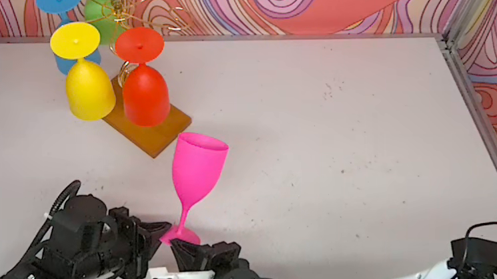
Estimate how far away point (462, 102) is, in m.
1.121
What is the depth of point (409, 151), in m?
1.051
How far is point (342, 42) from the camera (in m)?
1.277
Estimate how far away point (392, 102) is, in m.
1.116
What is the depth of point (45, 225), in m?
0.632
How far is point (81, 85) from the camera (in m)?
0.818
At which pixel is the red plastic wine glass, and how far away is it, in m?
(145, 100), 0.846 m
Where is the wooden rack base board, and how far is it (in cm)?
(155, 140), 102.7 cm
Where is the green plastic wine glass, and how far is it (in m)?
(100, 9), 0.838 m
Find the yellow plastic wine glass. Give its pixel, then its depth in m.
(91, 94), 0.828 m
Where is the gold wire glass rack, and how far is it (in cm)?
(119, 13), 83.8 cm
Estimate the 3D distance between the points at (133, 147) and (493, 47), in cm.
85.0
